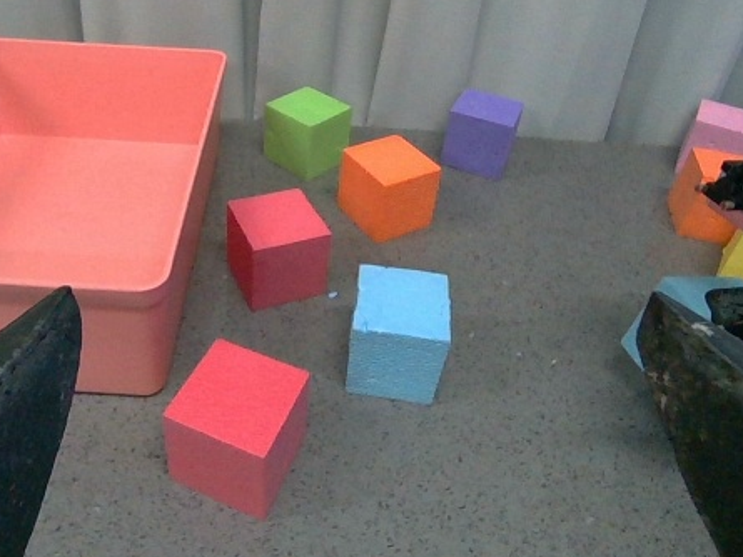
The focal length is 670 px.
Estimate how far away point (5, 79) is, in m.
0.654
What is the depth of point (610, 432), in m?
0.422
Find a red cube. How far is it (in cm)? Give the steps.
Position in the image: (277, 235)
Opposite edges: (267, 194), (292, 301)
Size in pixels = sqrt((292 - 267)^2 + (301 - 194)^2) = 110 px
Physical size ≈ 8.3 cm
Distance = focal length * physical size / size in pixels = 670 * 8.3 / 110 = 50.6 cm
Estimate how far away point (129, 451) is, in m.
0.393
